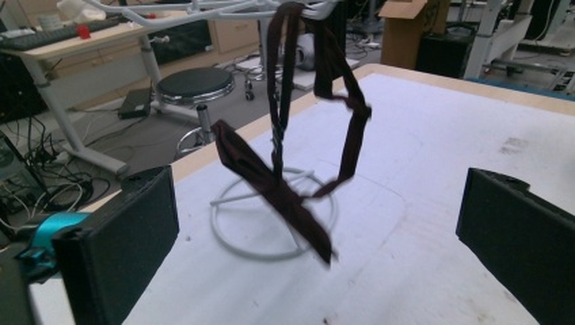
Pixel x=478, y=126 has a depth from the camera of 436 millimeters.
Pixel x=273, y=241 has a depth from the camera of 288 millimeters.
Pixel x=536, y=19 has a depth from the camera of 2487 millimeters.
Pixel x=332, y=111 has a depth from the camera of 500 millimeters.
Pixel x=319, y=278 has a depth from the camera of 253 millimeters.
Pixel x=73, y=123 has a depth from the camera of 1965 millimeters.
